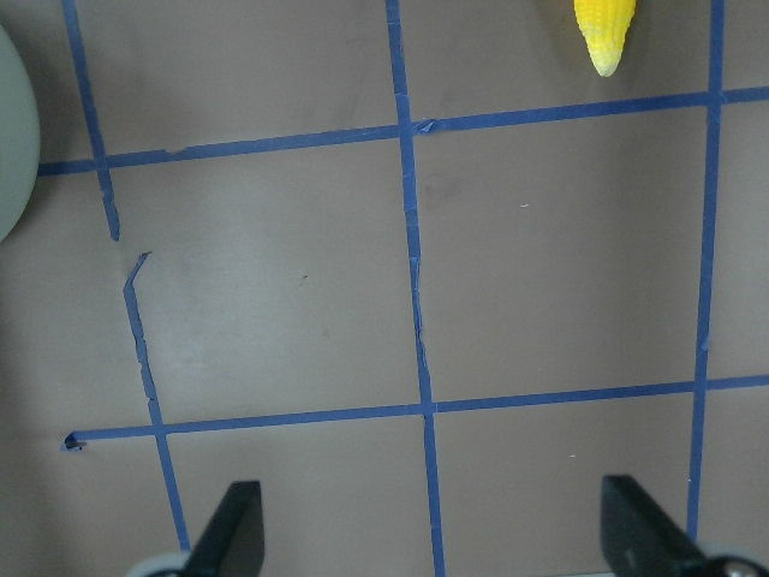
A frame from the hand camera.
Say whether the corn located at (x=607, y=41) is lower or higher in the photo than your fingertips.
Higher.
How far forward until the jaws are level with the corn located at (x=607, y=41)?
10.0 inches.
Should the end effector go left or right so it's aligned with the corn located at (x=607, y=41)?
Right.
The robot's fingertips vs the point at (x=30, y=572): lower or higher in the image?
Higher.
